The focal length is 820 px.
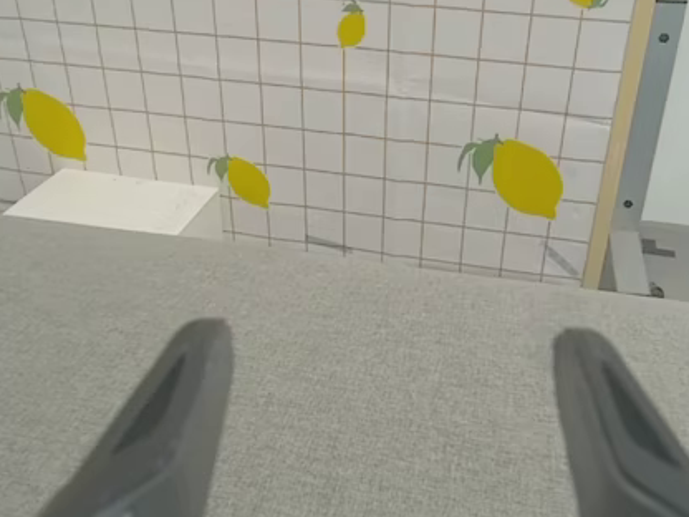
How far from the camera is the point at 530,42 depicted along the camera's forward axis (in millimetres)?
838

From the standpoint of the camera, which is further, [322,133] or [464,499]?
[322,133]

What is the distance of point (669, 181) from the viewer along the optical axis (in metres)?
1.060

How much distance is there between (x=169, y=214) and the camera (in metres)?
0.965

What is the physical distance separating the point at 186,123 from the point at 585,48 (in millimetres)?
464

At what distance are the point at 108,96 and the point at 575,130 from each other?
548 mm

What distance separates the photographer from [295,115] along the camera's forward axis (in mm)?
944

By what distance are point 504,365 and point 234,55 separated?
653mm

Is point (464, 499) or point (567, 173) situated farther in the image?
point (567, 173)

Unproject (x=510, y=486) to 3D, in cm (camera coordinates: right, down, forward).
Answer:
(6.2, 8.4, 30.1)

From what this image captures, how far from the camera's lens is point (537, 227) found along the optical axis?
0.939 m

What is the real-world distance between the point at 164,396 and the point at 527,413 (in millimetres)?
267

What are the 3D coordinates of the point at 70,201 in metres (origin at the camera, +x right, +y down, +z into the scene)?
(-0.325, -0.069, 0.988)

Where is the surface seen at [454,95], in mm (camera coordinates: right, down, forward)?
(122, -177, 885)

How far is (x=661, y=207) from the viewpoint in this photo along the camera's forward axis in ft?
3.548

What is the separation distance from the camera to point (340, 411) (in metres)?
0.337

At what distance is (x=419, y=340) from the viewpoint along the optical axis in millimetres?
384

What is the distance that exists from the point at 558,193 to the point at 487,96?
0.136 m

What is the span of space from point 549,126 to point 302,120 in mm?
277

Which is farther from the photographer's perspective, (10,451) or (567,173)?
(567,173)

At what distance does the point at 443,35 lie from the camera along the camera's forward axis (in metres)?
0.857
